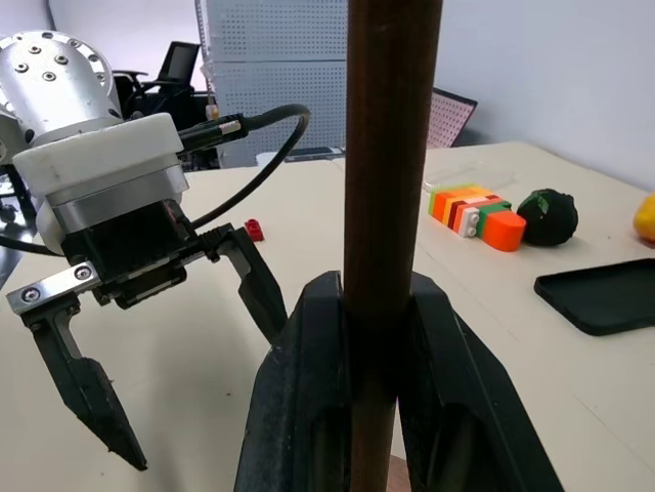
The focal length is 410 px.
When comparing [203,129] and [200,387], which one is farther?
[200,387]

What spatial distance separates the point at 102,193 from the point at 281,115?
0.094 meters

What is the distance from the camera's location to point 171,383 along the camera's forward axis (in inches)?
10.67

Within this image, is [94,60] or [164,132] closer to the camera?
[164,132]

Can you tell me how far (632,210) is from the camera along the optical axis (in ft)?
1.722

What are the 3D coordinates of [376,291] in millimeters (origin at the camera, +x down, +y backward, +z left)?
(8, -70, -9)

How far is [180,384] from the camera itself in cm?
27.0

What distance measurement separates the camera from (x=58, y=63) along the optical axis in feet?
0.608

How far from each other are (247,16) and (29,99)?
3.977ft

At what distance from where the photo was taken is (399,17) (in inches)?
2.17

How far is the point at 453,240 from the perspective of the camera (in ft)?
1.494

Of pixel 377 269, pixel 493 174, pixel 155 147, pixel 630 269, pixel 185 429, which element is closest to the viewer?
pixel 377 269

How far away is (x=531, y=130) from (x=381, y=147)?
0.853 meters

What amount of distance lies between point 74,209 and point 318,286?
0.097 m

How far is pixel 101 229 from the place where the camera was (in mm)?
168

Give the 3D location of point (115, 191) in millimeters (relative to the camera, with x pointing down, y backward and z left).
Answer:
(-18, -136, 70)

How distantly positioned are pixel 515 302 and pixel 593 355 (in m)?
0.072

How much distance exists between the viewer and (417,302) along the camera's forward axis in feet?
0.244

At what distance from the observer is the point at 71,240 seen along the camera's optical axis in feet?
0.549

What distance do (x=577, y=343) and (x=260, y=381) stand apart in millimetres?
329

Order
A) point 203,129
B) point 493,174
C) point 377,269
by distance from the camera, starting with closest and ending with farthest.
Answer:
point 377,269
point 203,129
point 493,174

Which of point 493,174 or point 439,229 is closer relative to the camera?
point 439,229

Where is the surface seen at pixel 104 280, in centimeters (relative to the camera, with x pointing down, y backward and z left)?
(1.4, -16.7, 9.0)
